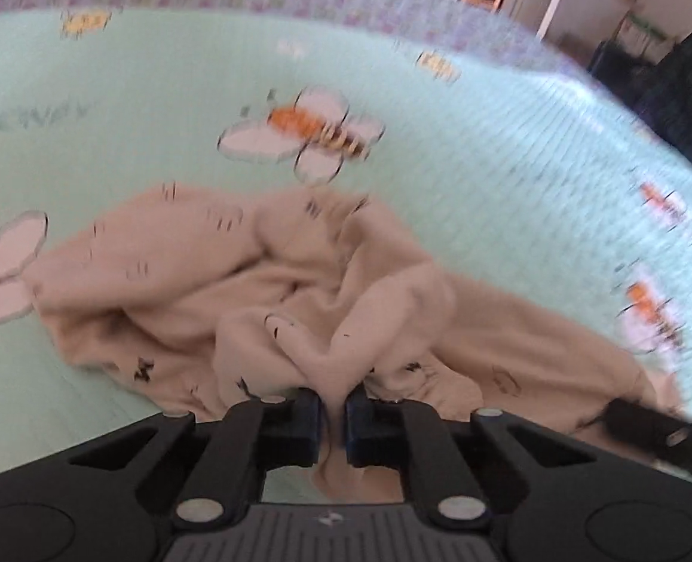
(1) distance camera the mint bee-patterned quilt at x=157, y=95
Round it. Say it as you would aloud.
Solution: Thirty-nine centimetres
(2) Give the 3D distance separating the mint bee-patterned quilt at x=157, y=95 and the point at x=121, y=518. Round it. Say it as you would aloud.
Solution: Forty-three centimetres
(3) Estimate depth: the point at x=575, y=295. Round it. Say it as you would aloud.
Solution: Thirty-four centimetres
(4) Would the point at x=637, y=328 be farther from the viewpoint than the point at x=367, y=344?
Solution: Yes
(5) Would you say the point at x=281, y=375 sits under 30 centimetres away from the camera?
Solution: Yes
